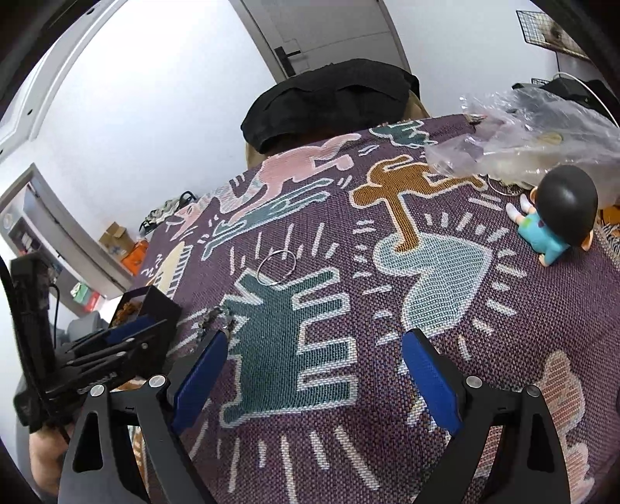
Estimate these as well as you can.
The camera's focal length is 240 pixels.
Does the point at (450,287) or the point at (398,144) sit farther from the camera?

the point at (398,144)

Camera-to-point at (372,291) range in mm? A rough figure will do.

200 mm

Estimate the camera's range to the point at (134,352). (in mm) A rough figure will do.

131 mm

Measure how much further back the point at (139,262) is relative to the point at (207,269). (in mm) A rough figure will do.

1759 mm

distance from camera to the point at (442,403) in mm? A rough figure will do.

67 mm

